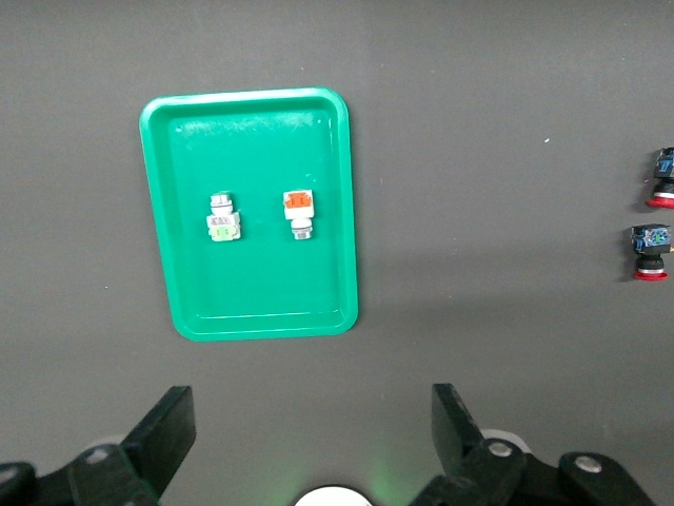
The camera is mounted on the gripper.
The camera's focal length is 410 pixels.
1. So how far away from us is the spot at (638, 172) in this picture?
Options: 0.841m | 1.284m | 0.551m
0.551m
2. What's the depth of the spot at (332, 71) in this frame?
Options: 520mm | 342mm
520mm
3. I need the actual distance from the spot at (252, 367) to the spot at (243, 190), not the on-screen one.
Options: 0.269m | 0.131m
0.269m
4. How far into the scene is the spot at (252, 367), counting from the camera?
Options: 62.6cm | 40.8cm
62.6cm
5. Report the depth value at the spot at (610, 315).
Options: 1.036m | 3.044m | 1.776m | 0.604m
0.604m
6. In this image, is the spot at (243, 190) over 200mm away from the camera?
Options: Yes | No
Yes
